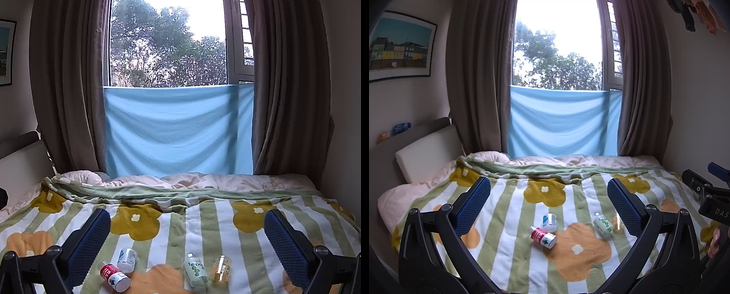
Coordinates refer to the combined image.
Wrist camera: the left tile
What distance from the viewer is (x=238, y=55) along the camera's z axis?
1079 millimetres

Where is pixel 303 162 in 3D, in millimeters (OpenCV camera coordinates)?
(865, 95, 1086)

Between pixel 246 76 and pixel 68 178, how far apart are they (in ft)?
4.216

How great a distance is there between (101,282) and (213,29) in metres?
1.499

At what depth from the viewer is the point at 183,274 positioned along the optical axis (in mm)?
513

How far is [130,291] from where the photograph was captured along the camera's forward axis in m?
0.439

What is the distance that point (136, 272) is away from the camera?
518 millimetres

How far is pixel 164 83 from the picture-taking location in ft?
4.047

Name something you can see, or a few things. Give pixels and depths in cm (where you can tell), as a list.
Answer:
- clear cup (221, 268)
- blanket (215, 253): 58.3 cm
- sky-blue cloth (178, 130): 127.1 cm

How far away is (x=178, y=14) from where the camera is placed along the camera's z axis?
3.467 feet

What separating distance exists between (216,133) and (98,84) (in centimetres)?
88.3

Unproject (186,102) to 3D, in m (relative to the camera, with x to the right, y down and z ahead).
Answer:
(0.040, -0.296, 1.217)

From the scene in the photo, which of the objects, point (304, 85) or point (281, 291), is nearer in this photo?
point (281, 291)

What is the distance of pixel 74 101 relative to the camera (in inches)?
41.49

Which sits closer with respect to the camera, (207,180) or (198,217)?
(198,217)

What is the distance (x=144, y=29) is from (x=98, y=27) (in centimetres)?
33.3

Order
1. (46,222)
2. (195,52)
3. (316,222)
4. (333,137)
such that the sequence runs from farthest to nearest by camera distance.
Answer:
(195,52) > (333,137) > (46,222) > (316,222)

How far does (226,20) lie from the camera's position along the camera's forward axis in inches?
39.15
